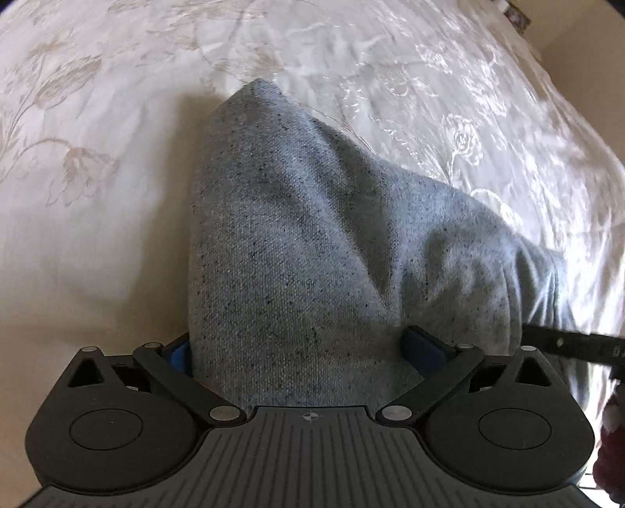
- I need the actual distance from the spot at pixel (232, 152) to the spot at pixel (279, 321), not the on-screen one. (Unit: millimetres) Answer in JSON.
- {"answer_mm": 70}
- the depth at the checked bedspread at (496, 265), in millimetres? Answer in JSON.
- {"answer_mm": null}
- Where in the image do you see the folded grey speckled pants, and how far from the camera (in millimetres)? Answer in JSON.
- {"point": [313, 250], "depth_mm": 111}
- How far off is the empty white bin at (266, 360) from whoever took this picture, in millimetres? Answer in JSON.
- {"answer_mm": null}
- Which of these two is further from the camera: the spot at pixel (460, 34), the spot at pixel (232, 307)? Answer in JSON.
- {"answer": "spot at pixel (460, 34)"}
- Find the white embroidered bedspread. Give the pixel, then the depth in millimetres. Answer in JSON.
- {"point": [98, 203], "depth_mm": 97}
